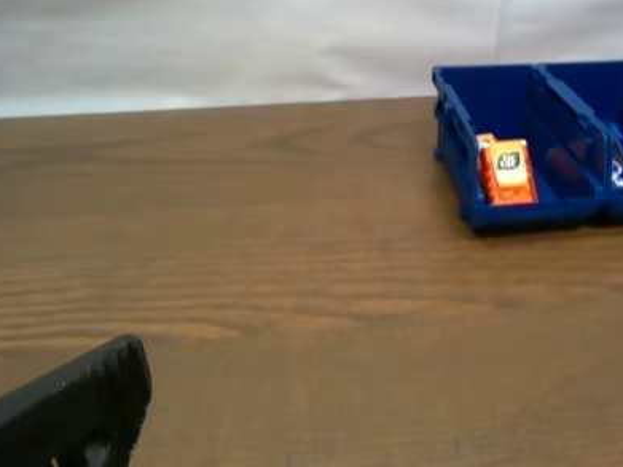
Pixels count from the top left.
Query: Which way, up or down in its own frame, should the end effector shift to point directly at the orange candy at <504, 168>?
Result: down
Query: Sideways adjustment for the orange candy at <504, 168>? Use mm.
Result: right: 71
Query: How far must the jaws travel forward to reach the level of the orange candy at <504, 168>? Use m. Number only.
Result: 0.297
